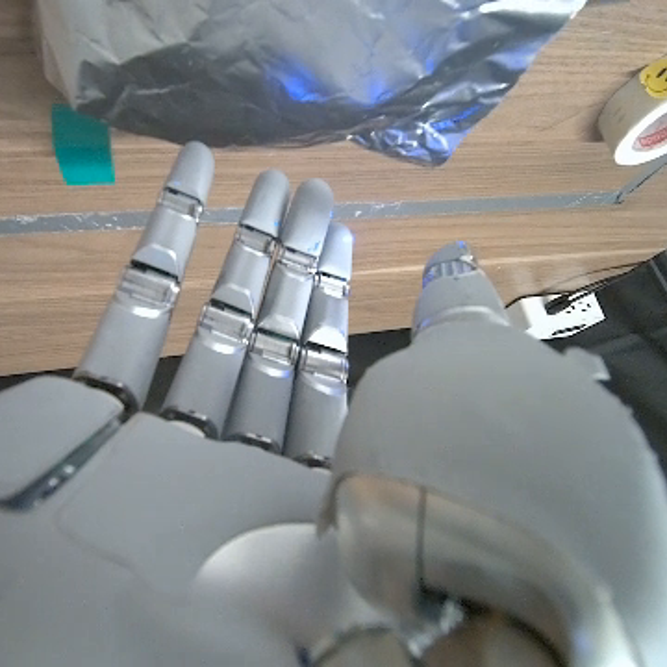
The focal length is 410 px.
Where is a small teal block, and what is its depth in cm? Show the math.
Position in the image: (78, 132)
Edge pixels: (54, 147), (107, 140)
Apparent size = √((107 − 54)² + (147 − 140)²) = 53 px
Physical size ≈ 2.6 cm
Depth = focal length × physical size ÷ apparent size = 410 × 2.6 ÷ 53 = 20.1 cm
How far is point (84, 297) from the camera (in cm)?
37.2
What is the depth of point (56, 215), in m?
0.278
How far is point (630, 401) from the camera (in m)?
0.621
